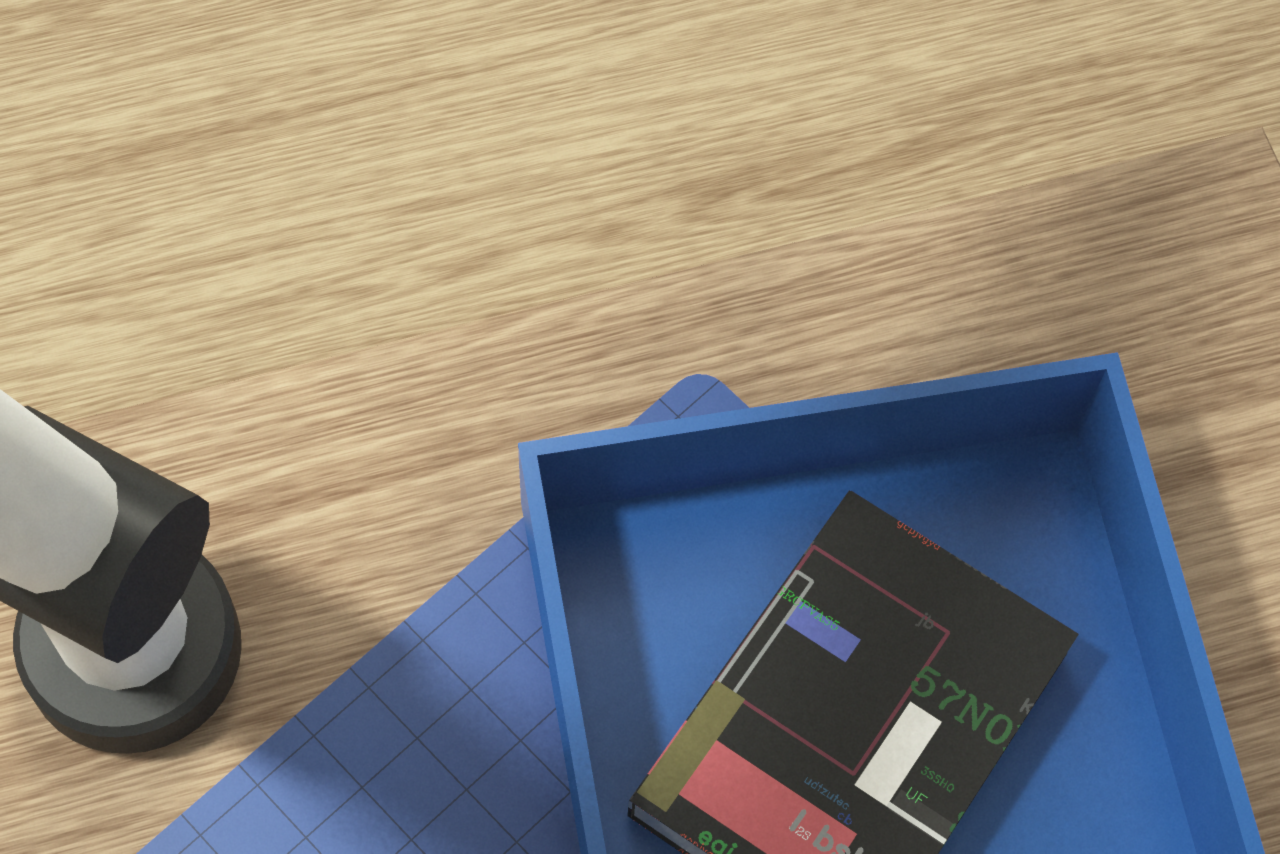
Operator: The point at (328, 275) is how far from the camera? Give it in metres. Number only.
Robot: 2.130
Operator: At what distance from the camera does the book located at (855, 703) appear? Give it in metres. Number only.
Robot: 1.107
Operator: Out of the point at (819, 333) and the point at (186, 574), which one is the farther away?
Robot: point at (819, 333)
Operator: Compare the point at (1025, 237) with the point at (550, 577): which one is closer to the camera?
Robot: point at (550, 577)
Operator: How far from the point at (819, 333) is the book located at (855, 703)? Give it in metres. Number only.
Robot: 0.218
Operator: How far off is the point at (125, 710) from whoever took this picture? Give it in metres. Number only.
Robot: 1.094
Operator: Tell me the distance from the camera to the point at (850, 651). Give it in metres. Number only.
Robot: 1.118
